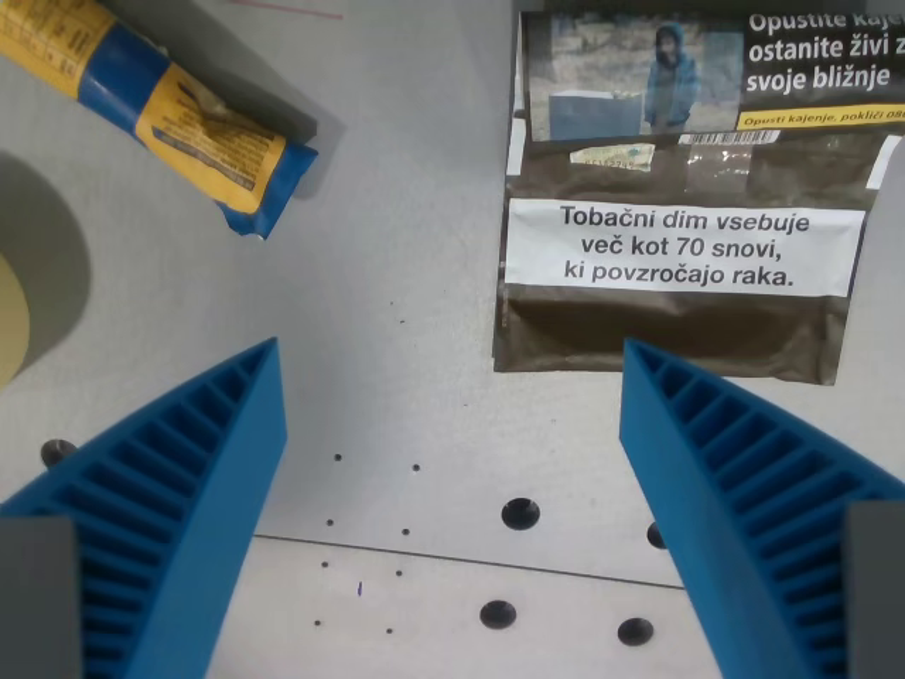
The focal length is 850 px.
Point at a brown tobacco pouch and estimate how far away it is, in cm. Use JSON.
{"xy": [679, 198], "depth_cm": 33.4}
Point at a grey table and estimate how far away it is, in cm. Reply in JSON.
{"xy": [410, 283], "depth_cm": 35.3}
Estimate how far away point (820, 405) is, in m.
0.375
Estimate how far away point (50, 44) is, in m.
0.281
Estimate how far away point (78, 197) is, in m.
0.336
